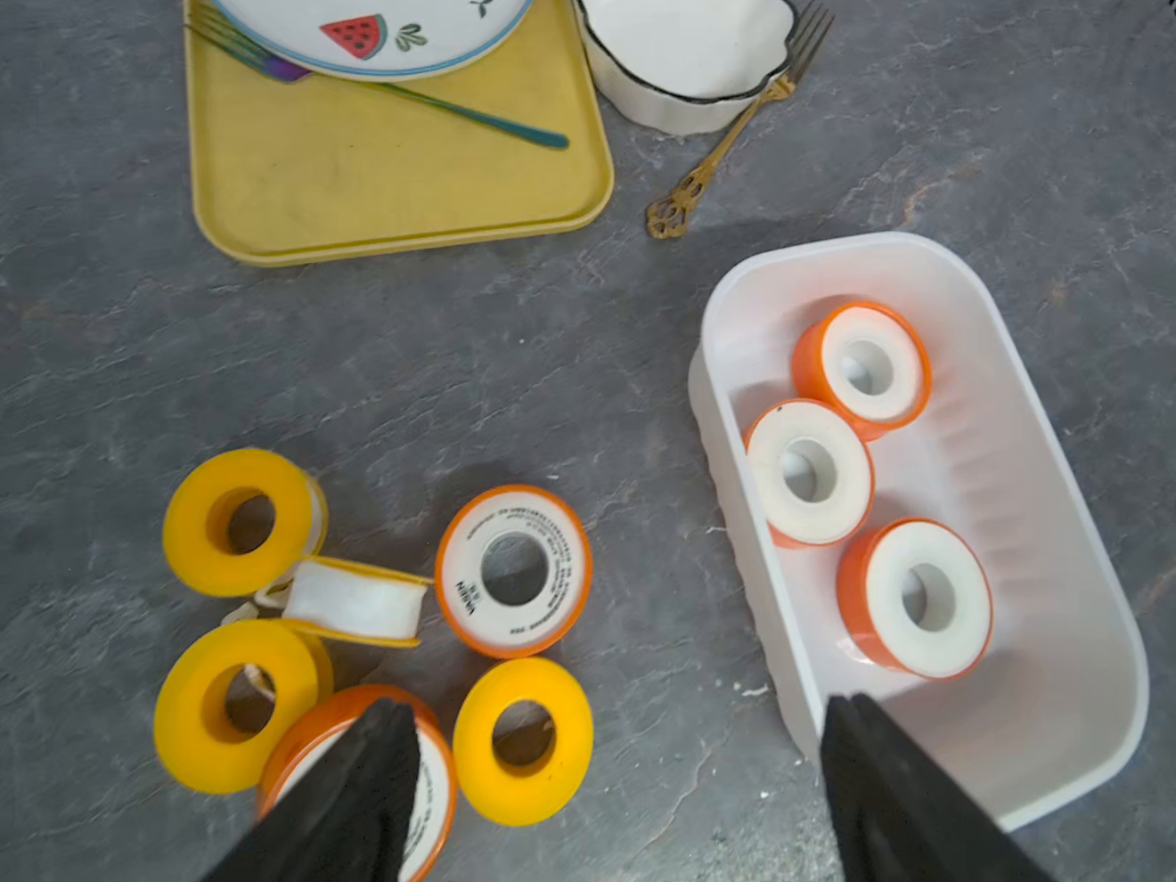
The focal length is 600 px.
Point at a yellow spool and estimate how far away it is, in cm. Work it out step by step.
Position in the image: (513, 794)
Opposite edges: (454, 755), (593, 728)
Size in the image = √((593 − 454)² + (755 − 728)²) = 142 px
Actual size ≈ 5.8 cm
Distance from the camera = focal length × actual size ÷ size in the image = 600 × 5.8 ÷ 142 = 24.5 cm
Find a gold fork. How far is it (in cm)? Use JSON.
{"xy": [667, 215], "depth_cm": 36.5}
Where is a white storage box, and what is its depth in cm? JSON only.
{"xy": [1030, 727], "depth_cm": 28.4}
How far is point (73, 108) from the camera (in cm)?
32.0
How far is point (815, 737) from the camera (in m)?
0.238
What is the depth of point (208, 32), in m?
0.335
